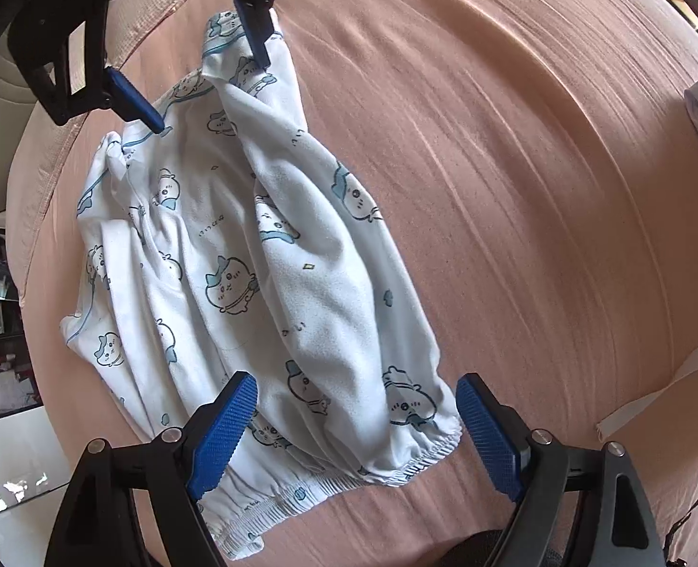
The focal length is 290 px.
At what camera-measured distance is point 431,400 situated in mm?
152

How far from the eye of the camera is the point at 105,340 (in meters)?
0.222

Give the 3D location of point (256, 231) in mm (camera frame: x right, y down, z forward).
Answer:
(-59, -34, 181)

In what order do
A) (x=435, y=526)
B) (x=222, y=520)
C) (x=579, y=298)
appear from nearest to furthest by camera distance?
(x=579, y=298) → (x=435, y=526) → (x=222, y=520)

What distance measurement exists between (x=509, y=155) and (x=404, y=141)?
2.36 inches

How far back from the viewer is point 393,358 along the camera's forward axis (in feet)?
0.523

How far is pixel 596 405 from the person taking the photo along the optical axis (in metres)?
0.122

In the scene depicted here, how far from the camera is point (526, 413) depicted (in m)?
0.137

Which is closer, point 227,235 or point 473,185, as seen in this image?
point 473,185

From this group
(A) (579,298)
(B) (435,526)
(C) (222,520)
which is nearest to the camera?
(A) (579,298)

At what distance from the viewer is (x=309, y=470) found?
0.595ft

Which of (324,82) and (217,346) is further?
(217,346)

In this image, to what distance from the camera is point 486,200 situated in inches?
5.54

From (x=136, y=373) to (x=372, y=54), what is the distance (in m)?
0.298

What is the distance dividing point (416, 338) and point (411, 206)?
72 millimetres

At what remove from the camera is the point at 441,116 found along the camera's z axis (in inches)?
5.71

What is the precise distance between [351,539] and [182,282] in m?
0.252

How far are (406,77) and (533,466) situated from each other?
20.1 cm

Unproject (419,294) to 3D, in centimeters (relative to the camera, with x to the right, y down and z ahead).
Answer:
(3.7, 0.6, 15.4)

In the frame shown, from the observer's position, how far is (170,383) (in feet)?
0.667

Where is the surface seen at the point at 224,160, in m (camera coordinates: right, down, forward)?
(-0.093, -0.092, 0.192)

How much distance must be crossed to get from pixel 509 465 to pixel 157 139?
13.50 inches

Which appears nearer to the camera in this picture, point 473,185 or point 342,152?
point 473,185
